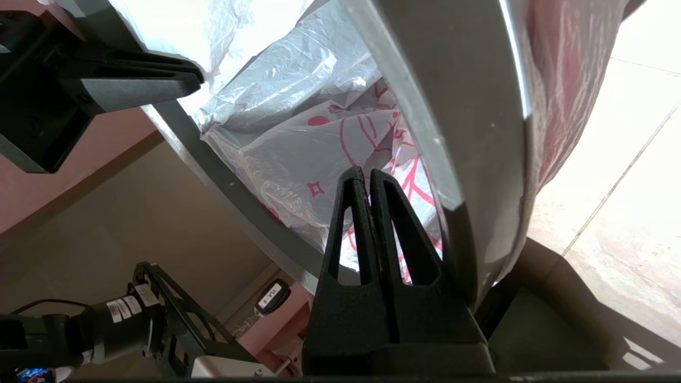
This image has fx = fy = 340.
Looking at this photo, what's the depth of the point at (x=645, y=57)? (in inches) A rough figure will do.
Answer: 10
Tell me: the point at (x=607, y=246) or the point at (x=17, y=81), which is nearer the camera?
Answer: point at (x=17, y=81)
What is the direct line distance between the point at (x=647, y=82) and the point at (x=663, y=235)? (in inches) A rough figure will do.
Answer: 7
